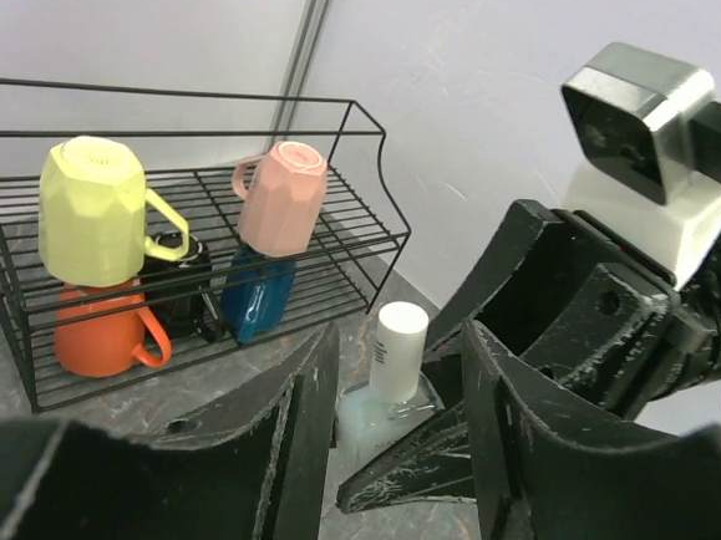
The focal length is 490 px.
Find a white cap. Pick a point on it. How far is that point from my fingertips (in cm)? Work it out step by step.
Where the fingertips would meet: at (400, 334), depth ≈ 14.9 cm
White cap: at (402, 326), depth ≈ 14.6 cm
Forward = object depth - fingertip depth = 14.6 - 14.9 = -0.3 cm
Right of the fingertips ≈ 0.1 cm
Down from the fingertips ≈ -0.3 cm
Straight-line distance = √(forward² + right² + down²) = √((-0.3)² + 0.1² + (-0.3)²) = 0.4 cm
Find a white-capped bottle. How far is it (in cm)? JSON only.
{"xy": [386, 407], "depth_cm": 16.2}
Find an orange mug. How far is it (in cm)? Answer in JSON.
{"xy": [97, 346], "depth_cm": 47.5}
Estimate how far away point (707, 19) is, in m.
0.548
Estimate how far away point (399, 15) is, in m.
0.744
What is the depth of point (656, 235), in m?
0.163
